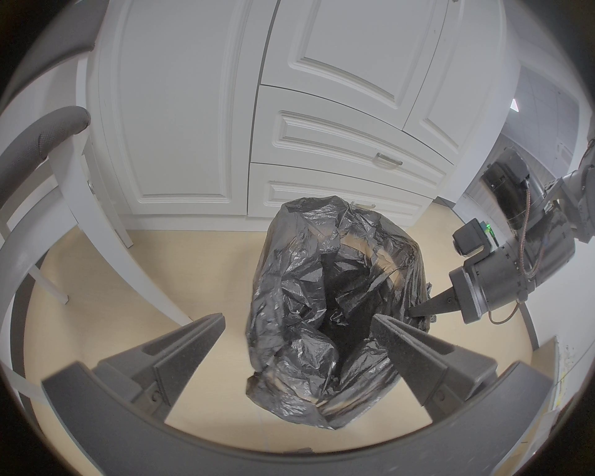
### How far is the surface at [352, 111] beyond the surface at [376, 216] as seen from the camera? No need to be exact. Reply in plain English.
The surface at [352, 111] is 4 centimeters farther back.

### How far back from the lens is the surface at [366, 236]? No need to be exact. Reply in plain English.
The camera is 26 centimeters from the surface at [366, 236].

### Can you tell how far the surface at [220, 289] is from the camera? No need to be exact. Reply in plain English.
It's 41 centimeters away.

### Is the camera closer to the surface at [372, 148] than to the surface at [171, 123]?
no

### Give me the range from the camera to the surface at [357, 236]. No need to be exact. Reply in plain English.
Maybe 27 centimeters.

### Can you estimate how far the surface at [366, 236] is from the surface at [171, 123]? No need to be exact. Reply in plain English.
48 centimeters

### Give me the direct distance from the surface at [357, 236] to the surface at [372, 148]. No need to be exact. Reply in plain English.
I get 30 centimeters.

